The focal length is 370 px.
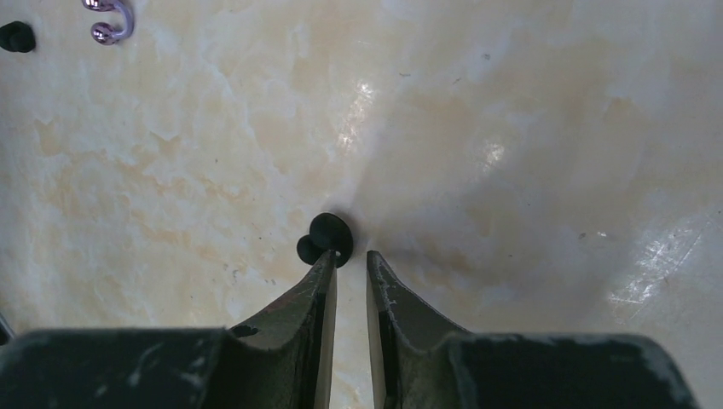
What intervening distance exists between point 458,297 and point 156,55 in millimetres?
204

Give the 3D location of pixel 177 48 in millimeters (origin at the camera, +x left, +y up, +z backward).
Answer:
(98, 85, -195)

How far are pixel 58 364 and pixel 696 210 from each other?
0.461ft

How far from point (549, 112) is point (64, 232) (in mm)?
352

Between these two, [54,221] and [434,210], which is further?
[54,221]

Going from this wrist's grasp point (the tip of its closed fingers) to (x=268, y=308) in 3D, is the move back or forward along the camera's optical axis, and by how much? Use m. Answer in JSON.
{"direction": "back", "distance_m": 0.061}

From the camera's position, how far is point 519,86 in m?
0.119

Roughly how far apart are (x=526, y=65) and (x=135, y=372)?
12.7cm

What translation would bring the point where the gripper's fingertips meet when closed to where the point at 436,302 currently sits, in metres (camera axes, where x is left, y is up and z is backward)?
(-0.033, -0.017, 0.003)

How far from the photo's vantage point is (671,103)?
10.2 cm

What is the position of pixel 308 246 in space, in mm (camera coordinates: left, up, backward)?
(23, -17, -159)

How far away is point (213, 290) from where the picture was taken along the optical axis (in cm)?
21.2

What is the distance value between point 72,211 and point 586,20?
343mm

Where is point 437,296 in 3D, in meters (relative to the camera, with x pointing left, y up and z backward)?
(-0.030, -0.035, -0.145)

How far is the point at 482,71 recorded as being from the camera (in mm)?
124

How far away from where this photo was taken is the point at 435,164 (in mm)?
137

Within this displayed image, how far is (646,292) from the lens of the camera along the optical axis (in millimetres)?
111

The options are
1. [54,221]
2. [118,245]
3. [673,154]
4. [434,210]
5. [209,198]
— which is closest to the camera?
[673,154]

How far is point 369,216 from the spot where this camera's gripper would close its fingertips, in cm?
1.9

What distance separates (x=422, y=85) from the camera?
0.135 metres

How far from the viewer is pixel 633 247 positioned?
0.111 metres

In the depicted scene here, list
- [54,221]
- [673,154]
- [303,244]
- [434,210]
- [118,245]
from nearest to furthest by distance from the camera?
[673,154]
[434,210]
[303,244]
[118,245]
[54,221]

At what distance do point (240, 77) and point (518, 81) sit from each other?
0.411ft

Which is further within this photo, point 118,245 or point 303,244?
point 118,245

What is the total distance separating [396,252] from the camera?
15.1 centimetres

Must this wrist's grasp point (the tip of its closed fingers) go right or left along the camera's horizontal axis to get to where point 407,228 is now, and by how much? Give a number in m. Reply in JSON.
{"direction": "right", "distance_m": 0.022}

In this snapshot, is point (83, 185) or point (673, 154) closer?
point (673, 154)
